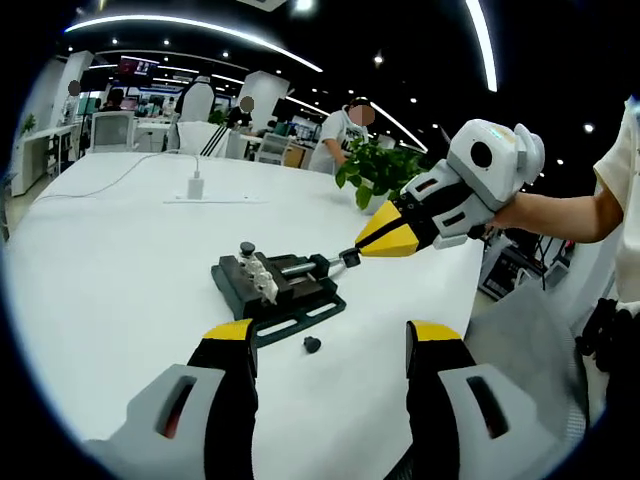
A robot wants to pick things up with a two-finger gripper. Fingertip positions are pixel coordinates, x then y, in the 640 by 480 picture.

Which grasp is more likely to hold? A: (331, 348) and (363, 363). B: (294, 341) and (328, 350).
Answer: B

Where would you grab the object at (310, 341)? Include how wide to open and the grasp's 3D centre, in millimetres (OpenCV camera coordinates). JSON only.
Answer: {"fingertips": [[294, 337], [328, 353]], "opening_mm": 42, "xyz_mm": [-18, 124, 208]}

